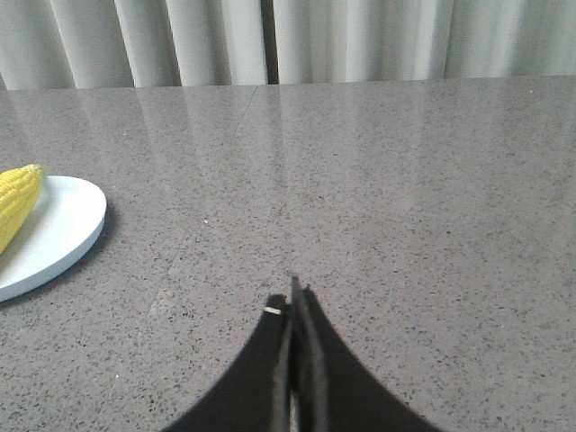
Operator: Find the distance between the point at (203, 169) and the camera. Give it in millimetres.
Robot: Around 512mm
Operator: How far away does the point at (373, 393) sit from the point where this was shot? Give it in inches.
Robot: Around 3in
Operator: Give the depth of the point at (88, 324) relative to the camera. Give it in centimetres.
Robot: Around 32cm
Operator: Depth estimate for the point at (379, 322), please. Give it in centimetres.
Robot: Around 31cm
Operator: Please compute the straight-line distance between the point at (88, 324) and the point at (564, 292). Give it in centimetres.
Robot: Around 34cm
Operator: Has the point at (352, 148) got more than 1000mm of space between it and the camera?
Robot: Nope
